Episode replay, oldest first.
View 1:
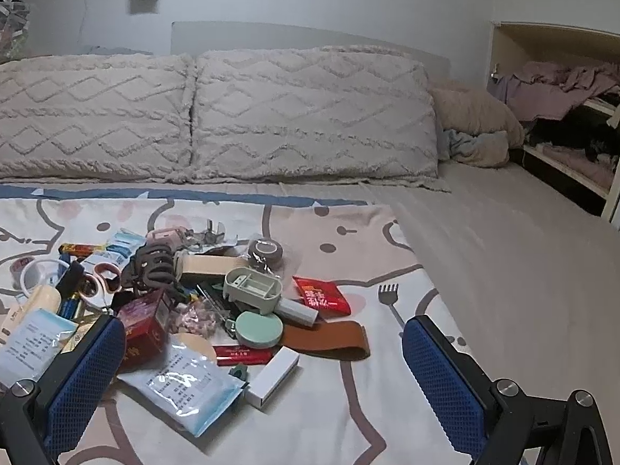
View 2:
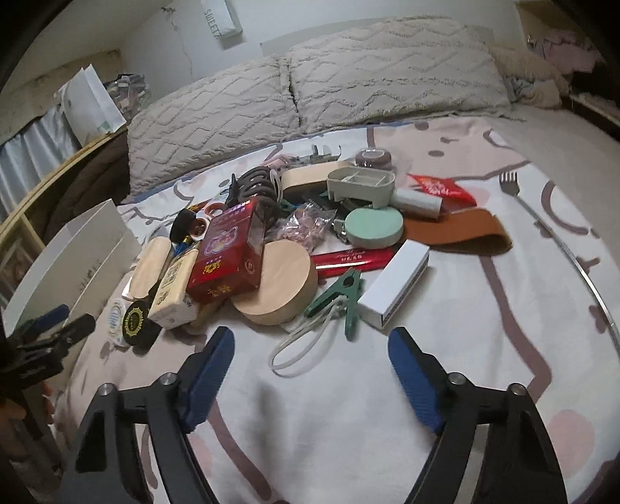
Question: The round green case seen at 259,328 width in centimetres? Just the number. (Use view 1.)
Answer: 4.9

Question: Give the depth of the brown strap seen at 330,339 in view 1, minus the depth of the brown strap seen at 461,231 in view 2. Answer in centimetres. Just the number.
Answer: 16.0

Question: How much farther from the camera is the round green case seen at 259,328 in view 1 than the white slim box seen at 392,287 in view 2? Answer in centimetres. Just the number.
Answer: 18.4

